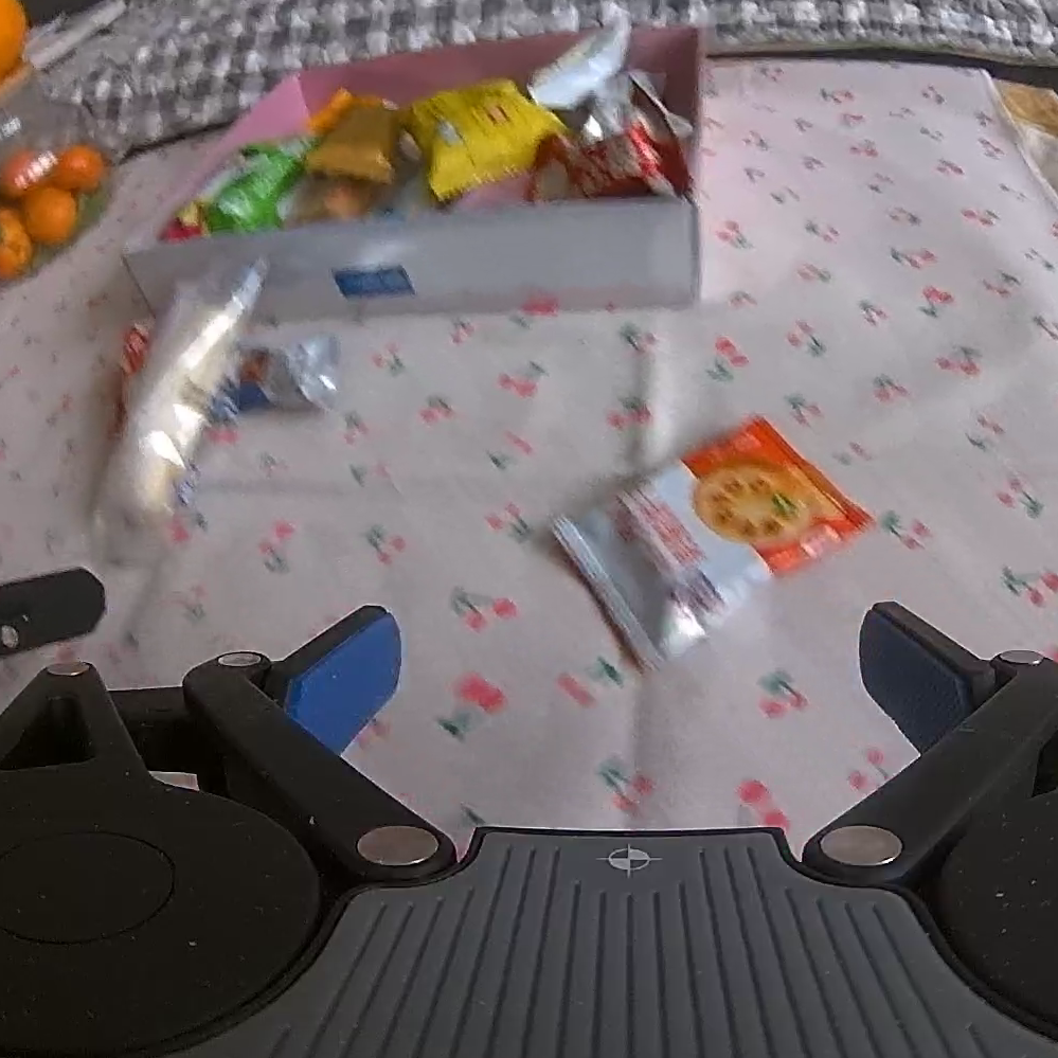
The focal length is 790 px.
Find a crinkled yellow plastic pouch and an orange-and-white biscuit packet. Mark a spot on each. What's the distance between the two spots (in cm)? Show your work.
Crinkled yellow plastic pouch: pixel (480, 133), depth ≈ 31.1 cm
Orange-and-white biscuit packet: pixel (745, 512), depth ≈ 21.0 cm
Offset in the image plane ≈ 17.2 cm
Depth offset = 31.1 - 21.0 = 10.1 cm
Distance = sqrt(offset in the image plane^2 + depth offset^2) = sqrt(17.2^2 + 10.1^2) = 19.9 cm
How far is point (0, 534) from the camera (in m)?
0.250
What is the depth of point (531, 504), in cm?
23.2
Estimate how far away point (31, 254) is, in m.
0.403
